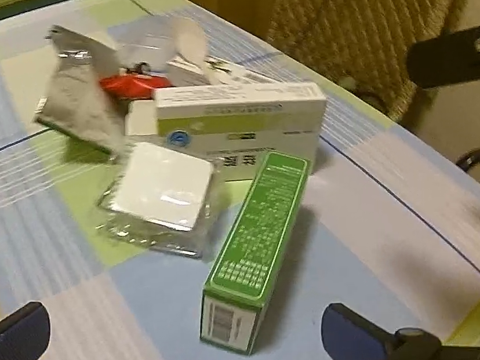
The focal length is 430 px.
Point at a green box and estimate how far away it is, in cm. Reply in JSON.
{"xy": [240, 285], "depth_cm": 19.6}
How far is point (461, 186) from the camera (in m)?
0.328
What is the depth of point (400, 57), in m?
0.739
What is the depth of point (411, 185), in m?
0.329
